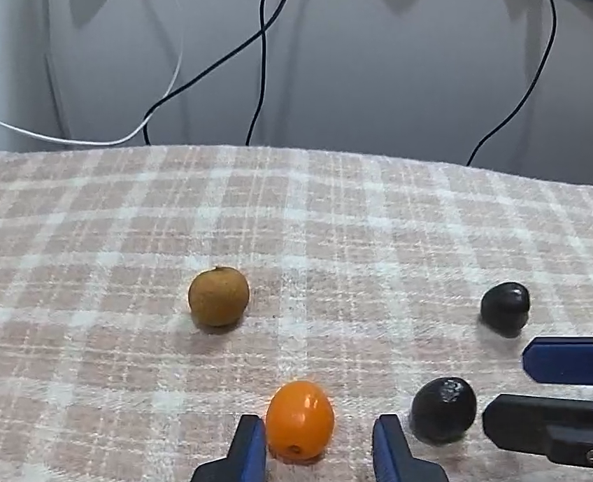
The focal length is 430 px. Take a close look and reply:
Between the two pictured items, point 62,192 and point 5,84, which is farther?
point 5,84

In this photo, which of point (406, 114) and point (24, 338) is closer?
point (24, 338)

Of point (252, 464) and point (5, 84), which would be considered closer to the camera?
point (252, 464)

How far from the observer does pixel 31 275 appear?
0.195 metres

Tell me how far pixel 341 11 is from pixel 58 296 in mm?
348

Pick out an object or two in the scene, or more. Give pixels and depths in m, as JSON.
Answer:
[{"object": "checked tablecloth", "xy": [49, 343], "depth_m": 0.166}, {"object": "small orange kumquat", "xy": [301, 420], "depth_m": 0.132}, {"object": "brown round fruit", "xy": [218, 297], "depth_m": 0.172}]

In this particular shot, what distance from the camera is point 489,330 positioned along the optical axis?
0.623 feet

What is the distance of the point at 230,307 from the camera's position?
17.4cm

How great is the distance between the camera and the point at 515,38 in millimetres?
376

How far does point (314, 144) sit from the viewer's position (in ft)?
1.554

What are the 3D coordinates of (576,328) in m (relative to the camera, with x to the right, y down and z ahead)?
(0.153, 0.042, 0.196)

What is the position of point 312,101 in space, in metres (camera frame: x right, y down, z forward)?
(0.015, -0.148, 0.440)

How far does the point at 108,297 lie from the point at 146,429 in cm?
7.2

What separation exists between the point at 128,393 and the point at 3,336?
76 mm

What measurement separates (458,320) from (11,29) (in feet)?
1.448

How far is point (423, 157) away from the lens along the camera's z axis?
0.478 m

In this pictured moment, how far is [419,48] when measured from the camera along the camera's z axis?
397 millimetres

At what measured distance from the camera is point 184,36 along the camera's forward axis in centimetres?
38.8
